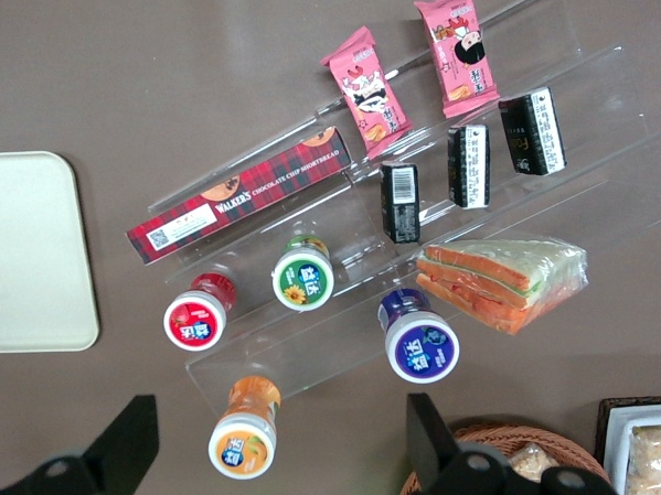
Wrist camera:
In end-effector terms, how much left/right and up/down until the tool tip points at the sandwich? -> 5.7 in to the right; 0.5 in up
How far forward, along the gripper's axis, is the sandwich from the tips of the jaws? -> Approximately 5.7 in
